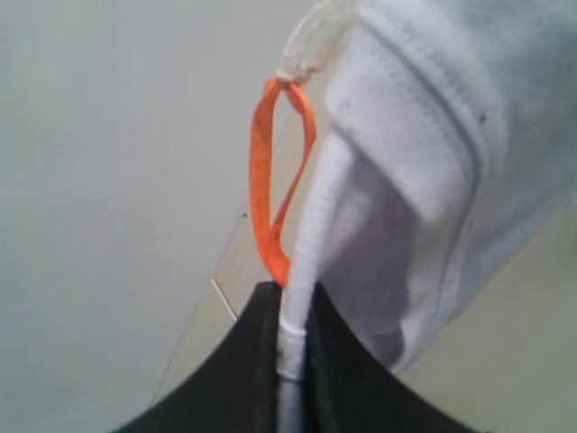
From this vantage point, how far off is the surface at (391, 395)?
Roughly 0.068 meters.

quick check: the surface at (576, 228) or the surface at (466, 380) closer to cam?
The surface at (576, 228) is closer to the camera.

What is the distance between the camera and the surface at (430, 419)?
Roughly 0.061 meters.

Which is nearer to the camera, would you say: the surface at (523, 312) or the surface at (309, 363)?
the surface at (309, 363)

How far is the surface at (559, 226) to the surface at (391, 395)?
I get 0.337 meters.

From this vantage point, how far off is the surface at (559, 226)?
Approximately 0.344 meters.

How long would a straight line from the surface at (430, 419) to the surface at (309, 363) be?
It comes to 0.024 meters.

